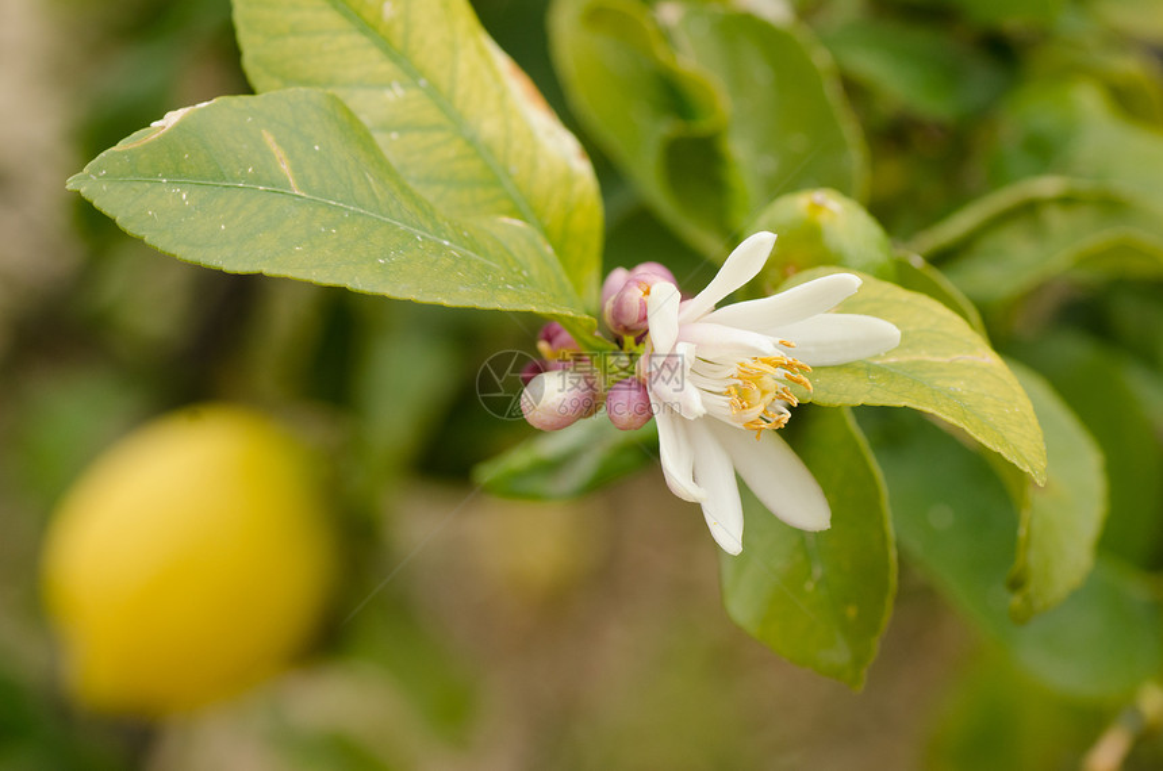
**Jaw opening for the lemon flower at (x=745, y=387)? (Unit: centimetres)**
4.1

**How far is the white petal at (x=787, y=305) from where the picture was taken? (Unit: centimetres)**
17.5

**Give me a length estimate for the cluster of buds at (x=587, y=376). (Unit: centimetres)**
2.8

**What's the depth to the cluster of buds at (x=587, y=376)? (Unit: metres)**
0.184

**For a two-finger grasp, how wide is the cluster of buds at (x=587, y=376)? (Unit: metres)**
0.019

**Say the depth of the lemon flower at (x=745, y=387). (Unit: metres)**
0.177

